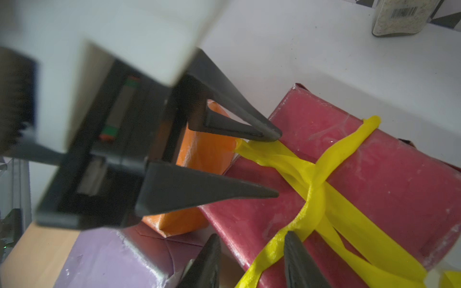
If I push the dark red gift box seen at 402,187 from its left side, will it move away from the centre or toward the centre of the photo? Away from the centre.
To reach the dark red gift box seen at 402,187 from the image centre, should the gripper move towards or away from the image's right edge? Towards.
